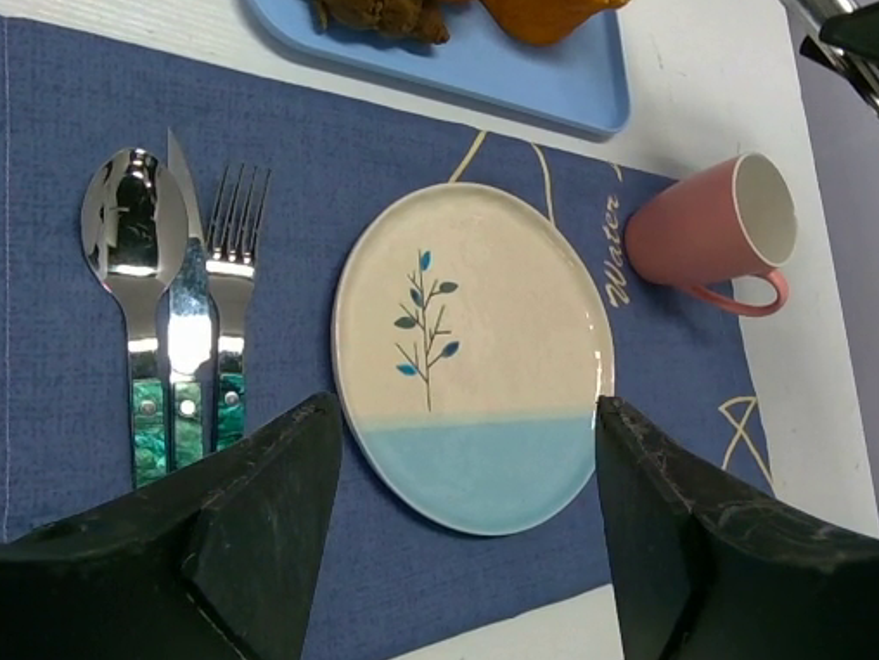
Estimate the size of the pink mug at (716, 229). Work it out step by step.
Physical span ~ 11.8 cm
Edges: (630, 216), (794, 241)
Span in the image = sqrt((794 - 630)**2 + (241 - 216)**2) = 166 px
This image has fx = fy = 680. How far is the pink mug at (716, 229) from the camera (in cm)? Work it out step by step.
Distance from the camera = focal length * physical span / span in the image = 680 * 11.8 / 166 = 48.3 cm
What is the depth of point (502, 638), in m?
0.391
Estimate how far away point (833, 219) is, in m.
0.815
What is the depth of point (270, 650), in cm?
10.1
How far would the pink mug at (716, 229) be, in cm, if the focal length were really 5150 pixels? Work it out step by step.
Distance from the camera = focal length * physical span / span in the image = 5150 * 11.8 / 166 = 366.1 cm
